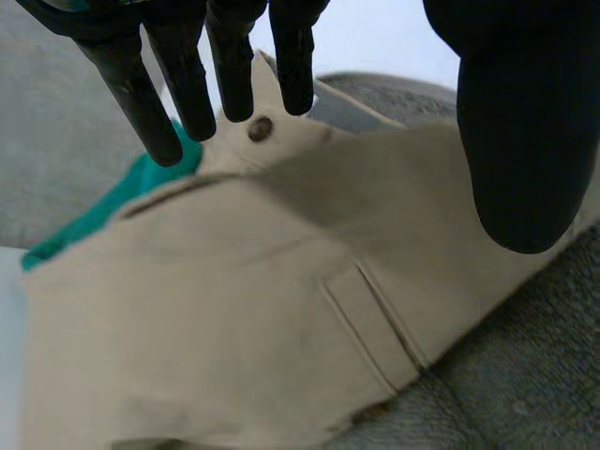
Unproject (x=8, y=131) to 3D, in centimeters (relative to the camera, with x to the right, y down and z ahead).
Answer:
(-41.8, -13.8, 52.2)

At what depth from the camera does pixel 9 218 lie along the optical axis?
551 mm

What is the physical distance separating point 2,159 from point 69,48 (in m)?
0.190

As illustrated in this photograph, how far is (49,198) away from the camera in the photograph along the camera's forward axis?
22.60 inches

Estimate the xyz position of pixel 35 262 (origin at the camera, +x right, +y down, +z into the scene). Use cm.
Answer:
(-30.6, 4.0, 42.0)

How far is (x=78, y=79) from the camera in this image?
1.815 ft

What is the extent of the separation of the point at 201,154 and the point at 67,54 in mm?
356

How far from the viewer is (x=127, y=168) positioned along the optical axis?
629 millimetres

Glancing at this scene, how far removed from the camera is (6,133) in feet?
1.711

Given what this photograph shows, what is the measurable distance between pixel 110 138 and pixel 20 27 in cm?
17.6

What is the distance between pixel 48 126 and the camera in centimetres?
54.8

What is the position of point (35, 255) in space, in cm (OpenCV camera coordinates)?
(-31.6, 3.3, 43.4)

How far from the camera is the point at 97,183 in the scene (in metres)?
0.609

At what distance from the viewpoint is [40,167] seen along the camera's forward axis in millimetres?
556

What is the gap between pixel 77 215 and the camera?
60.4 centimetres
